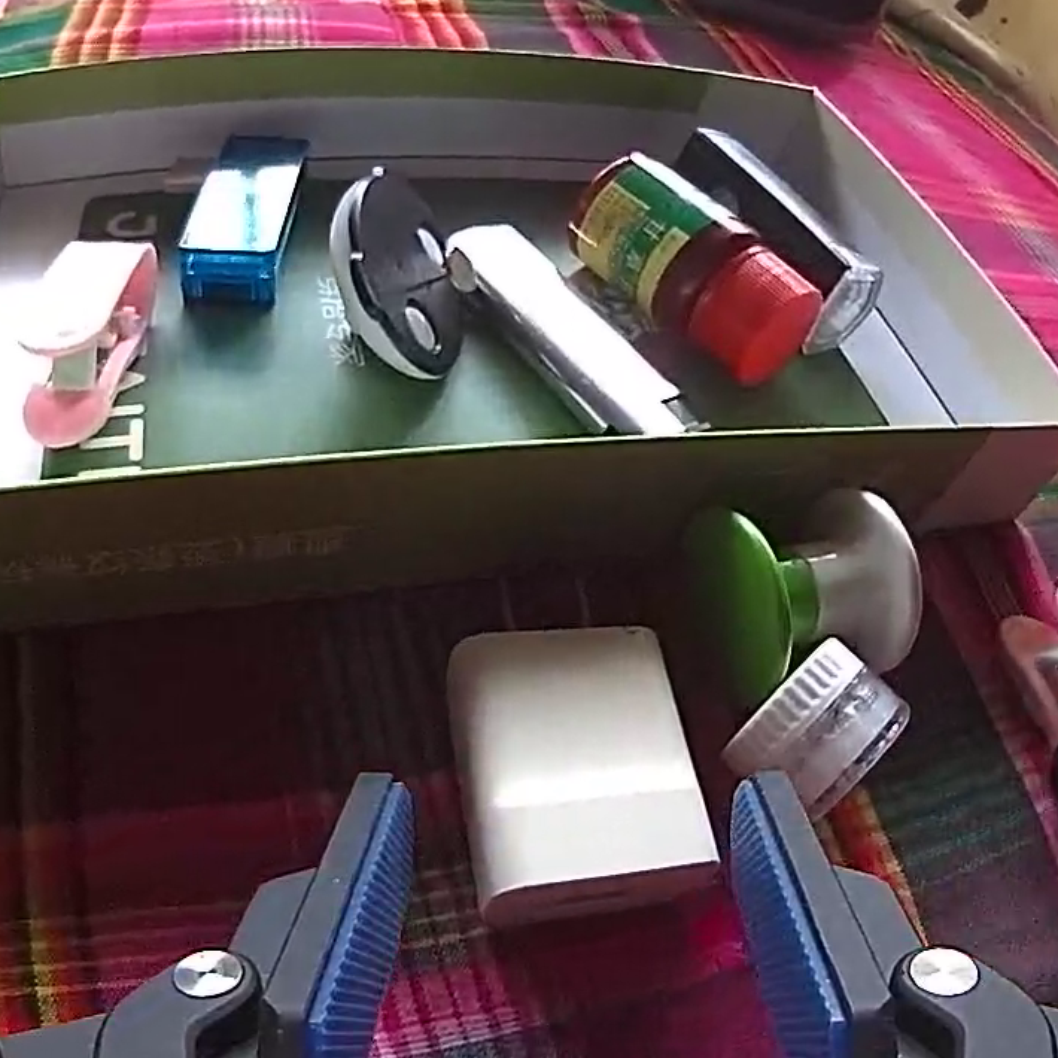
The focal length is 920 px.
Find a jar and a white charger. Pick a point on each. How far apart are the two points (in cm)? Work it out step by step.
Jar: pixel (818, 726), depth ≈ 13.4 cm
White charger: pixel (577, 771), depth ≈ 12.3 cm
Offset in the image plane ≈ 3.7 cm
Depth offset = 13.4 - 12.3 = 1.1 cm
Distance = √(offset in the image plane² + depth offset²) = √(3.7² + 1.1²) = 3.9 cm
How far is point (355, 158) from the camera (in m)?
0.227
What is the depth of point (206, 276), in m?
0.180
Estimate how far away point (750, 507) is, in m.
0.163
